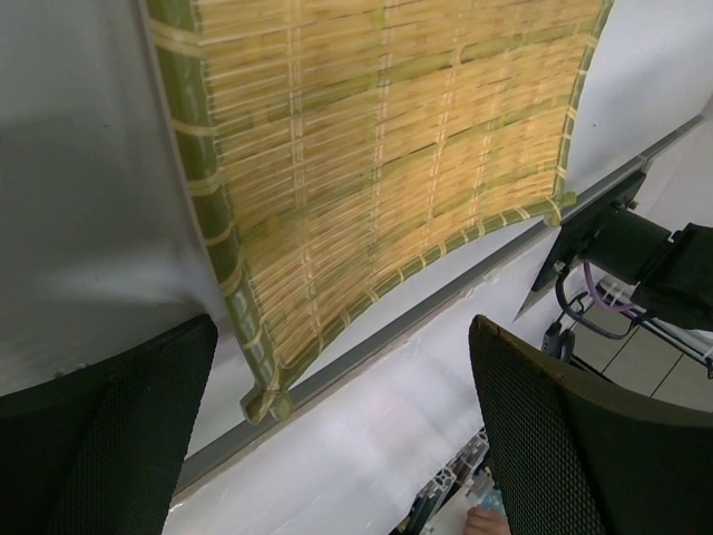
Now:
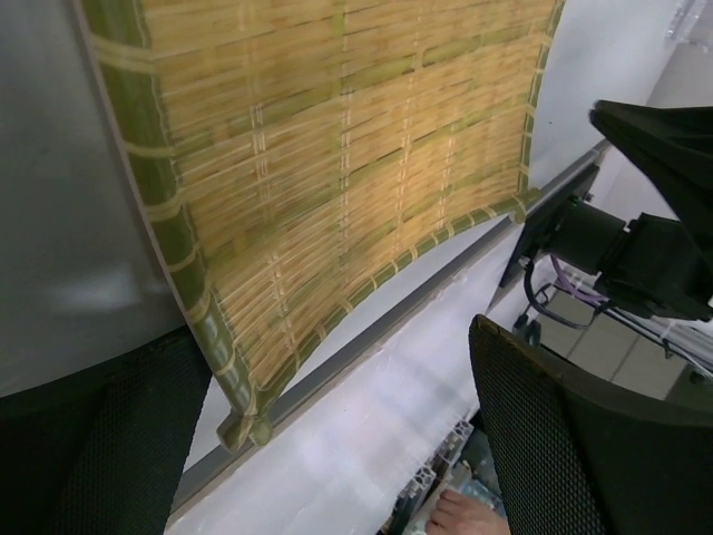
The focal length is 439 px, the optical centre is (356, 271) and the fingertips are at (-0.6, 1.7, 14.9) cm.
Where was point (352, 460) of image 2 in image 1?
[372, 453]
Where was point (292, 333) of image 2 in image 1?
[317, 317]
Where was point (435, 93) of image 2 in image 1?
[472, 90]
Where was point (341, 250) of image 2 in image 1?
[369, 240]
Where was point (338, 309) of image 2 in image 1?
[363, 297]
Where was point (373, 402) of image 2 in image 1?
[396, 396]
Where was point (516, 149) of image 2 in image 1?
[554, 151]
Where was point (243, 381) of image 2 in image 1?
[267, 357]
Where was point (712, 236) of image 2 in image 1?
out of view
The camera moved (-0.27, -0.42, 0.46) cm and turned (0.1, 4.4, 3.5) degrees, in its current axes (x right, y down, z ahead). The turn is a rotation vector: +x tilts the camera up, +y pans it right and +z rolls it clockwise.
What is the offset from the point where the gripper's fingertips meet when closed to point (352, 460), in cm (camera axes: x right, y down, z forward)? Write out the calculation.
In image 1: (372, 453)
Lens distortion: small
Corrected for the turn = (372, 453) rotated by (-0.1, -4.4, -3.5) degrees = (349, 453)
Disparity in y = 453 - 460 = -7 px, too small to triangulate
Estimated depth ≈ 35.5 cm
Right of the camera = (x - centre x) × depth / focal length = (352 - 356) × 35.5 / 439 = -0.3 cm
Down from the camera = (y - centre y) × depth / focal length = (460 - 271) × 35.5 / 439 = 15.3 cm
From the fingertips = (right, down, depth) - fingertips = (-0.3, 15.3, 35.5) - (-0.6, 1.7, 14.9) = (0.3, 13.6, 20.6) cm
Is that point where the fingertips would close? no
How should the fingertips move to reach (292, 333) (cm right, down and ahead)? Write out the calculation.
In image 1: (317, 317)
Lens distortion: small, but there's too little parallax to triangulate reliably
Estimated depth ≈ 16.5 cm
Right of the camera = (x - centre x) × depth / focal length = (292 - 356) × 16.5 / 439 = -2.4 cm
Down from the camera = (y - centre y) × depth / focal length = (333 - 271) × 16.5 / 439 = 2.3 cm
From the fingertips = (right, down, depth) - fingertips = (-2.4, 2.3, 16.5) - (-0.6, 1.7, 14.9) = (-1.8, 0.6, 1.6) cm
Is that point where the fingertips would close? maybe
